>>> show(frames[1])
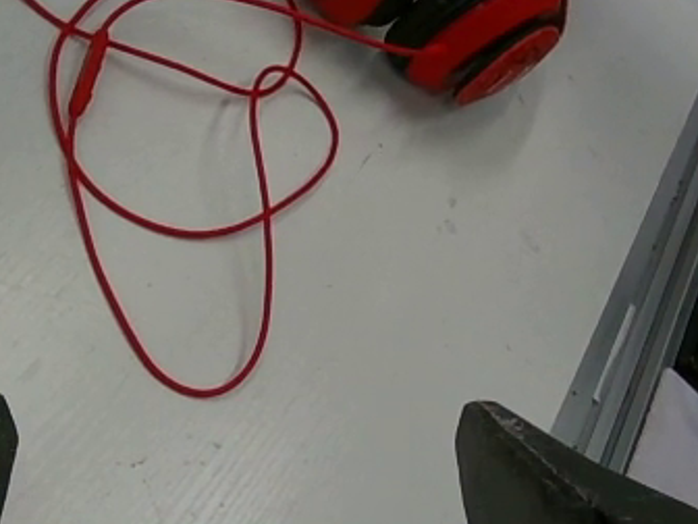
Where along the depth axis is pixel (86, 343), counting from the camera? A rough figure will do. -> ~31 cm
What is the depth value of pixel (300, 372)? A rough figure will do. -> ~36 cm
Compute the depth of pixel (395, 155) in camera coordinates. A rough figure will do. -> ~43 cm
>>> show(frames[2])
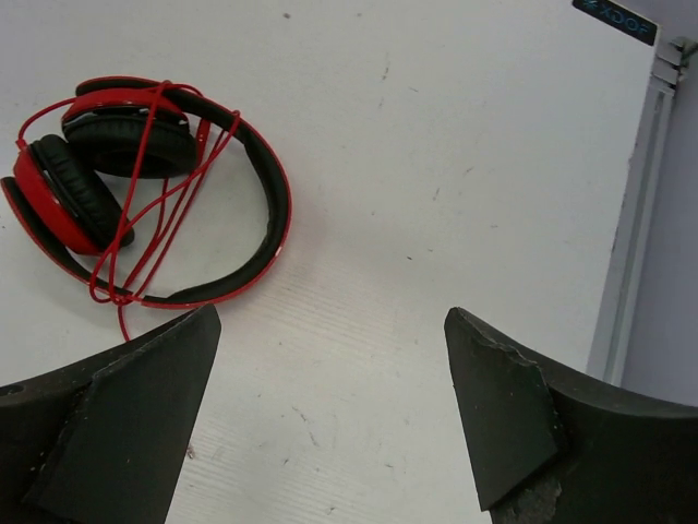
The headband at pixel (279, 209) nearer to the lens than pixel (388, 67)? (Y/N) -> Y
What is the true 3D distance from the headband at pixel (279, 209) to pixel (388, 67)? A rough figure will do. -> ~20 cm
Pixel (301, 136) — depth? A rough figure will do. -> ~39 cm
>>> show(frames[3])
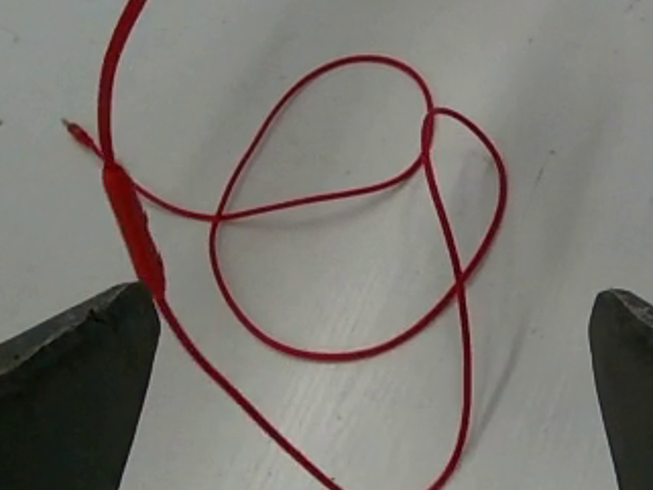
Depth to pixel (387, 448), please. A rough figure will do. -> ~32 cm
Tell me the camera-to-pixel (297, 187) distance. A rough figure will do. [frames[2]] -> ~38 cm
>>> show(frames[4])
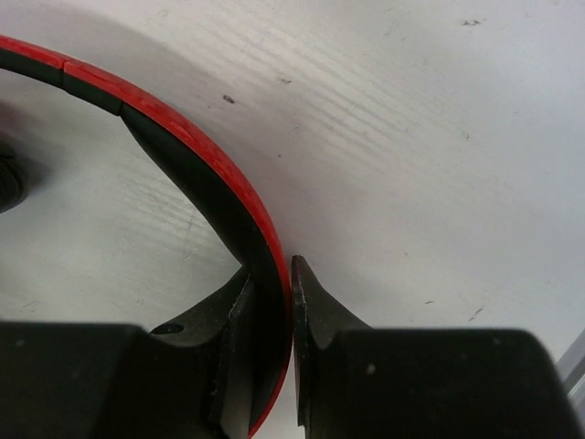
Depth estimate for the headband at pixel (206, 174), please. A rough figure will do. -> ~11 cm
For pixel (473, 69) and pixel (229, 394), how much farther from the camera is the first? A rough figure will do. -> ~6 cm
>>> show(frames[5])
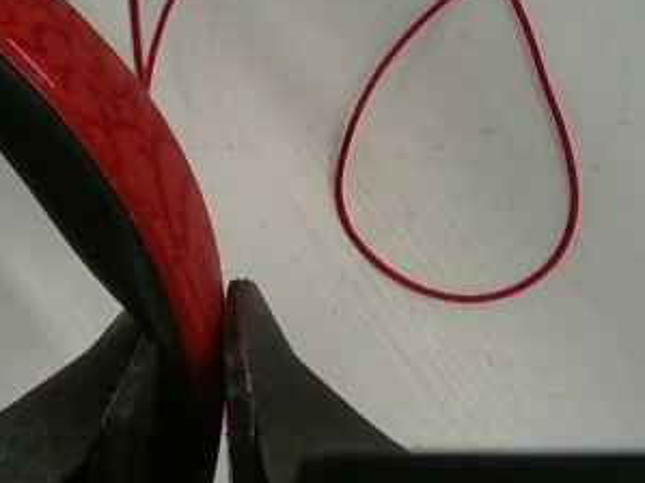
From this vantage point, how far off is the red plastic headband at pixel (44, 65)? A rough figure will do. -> ~10 cm
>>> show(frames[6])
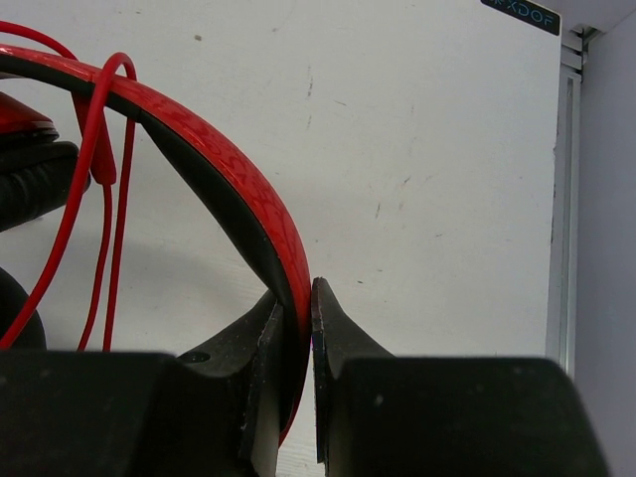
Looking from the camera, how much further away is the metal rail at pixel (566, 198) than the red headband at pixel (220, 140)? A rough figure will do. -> ~31 cm
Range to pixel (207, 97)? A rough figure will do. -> ~35 cm
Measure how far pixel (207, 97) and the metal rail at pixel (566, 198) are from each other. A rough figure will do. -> ~39 cm
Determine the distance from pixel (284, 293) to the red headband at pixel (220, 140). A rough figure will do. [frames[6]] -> ~5 cm
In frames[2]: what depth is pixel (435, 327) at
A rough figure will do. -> ~38 cm
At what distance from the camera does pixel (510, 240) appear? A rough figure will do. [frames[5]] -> ~36 cm
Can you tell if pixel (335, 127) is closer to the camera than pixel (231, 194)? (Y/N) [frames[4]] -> N
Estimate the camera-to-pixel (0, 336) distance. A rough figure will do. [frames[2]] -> ~32 cm
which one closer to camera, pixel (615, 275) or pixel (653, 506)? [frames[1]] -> pixel (653, 506)
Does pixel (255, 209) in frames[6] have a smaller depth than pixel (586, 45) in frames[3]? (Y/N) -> Y
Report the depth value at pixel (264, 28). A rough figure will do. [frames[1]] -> ~42 cm
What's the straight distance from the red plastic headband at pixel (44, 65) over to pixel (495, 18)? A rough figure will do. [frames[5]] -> ~29 cm
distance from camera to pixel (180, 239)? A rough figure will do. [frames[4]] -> ~15 cm
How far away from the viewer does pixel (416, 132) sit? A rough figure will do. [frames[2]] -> ~41 cm
